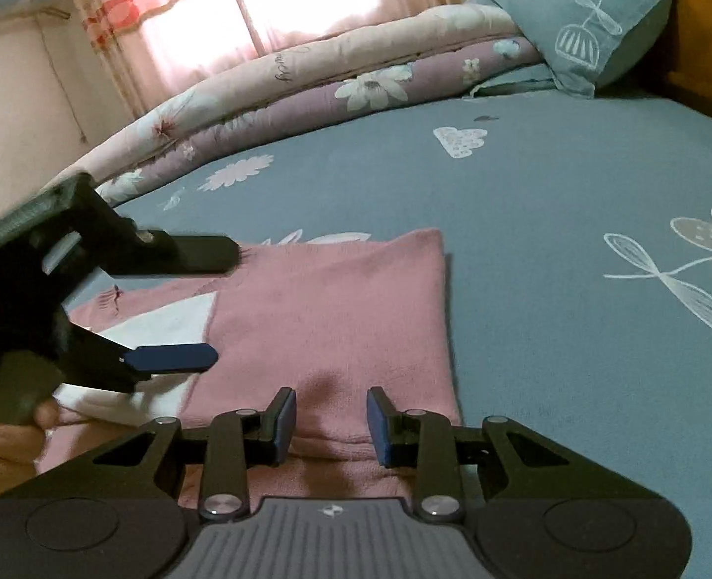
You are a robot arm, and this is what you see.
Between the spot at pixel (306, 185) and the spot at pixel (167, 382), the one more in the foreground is the spot at pixel (167, 382).
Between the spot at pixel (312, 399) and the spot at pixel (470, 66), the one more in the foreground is the spot at pixel (312, 399).
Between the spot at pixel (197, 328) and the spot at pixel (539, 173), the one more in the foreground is the spot at pixel (197, 328).
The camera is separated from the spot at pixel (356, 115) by 703 millimeters.
